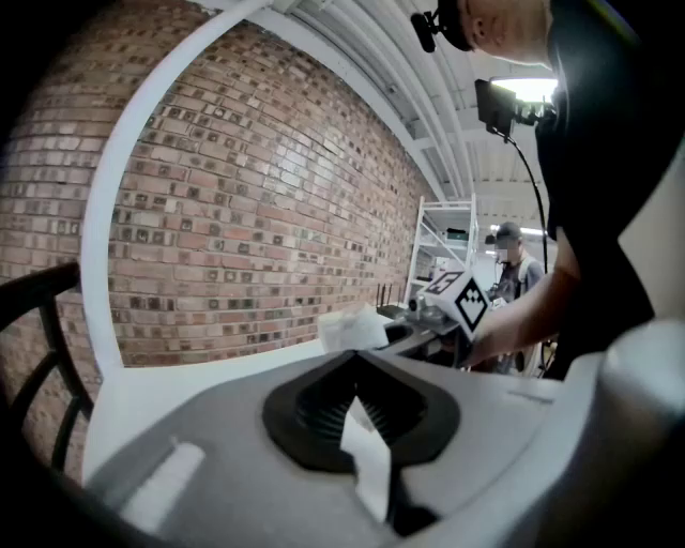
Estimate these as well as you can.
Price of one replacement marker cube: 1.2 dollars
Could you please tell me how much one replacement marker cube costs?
One replacement marker cube costs 1.2 dollars.
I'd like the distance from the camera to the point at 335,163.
34.4 inches from the camera.
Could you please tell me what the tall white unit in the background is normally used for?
Storing things on shelves
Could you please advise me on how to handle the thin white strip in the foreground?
Please pinch it gently by one end so that it doesn't crease or tear.
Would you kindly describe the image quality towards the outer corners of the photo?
The corners fade to black, and the view is curved as if taken through a fisheye lens.
